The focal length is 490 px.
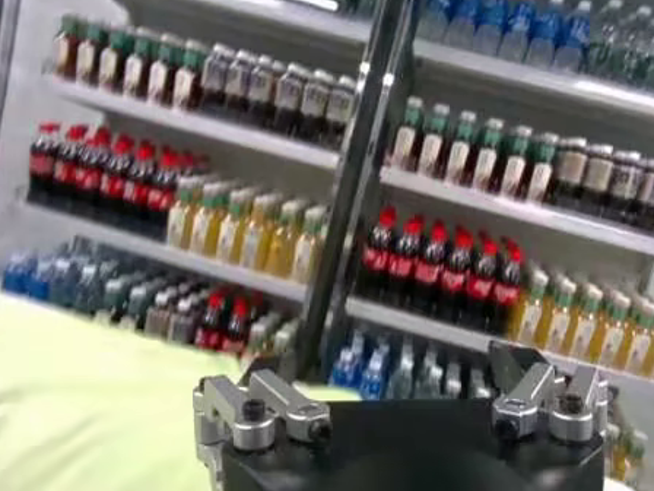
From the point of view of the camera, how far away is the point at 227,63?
1.081 metres

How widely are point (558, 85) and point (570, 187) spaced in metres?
0.222

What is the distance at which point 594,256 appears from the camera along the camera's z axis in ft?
3.737

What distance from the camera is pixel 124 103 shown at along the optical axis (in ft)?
3.605

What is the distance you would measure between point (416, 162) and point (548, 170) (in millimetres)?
273

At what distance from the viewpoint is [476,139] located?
1009 mm

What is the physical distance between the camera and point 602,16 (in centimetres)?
100.6

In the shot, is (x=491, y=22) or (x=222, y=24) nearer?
(x=491, y=22)

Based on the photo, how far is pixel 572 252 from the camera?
1.145m

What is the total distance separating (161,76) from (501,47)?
2.415ft

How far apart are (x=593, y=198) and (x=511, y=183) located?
0.589 ft

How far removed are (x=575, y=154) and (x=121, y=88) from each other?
3.243ft

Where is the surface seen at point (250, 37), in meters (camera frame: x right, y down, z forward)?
(-0.183, -0.507, 1.215)

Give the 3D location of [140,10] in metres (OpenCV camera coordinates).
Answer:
(-0.468, -0.596, 1.299)

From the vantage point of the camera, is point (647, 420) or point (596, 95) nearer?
point (596, 95)

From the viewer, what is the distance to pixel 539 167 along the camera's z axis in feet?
3.121

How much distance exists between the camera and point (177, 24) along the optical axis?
4.241 feet

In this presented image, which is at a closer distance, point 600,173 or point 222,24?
point 600,173

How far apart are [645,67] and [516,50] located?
282 millimetres

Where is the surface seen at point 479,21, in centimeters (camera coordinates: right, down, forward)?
(33.0, -48.4, 101.6)

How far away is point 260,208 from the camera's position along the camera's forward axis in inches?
40.99
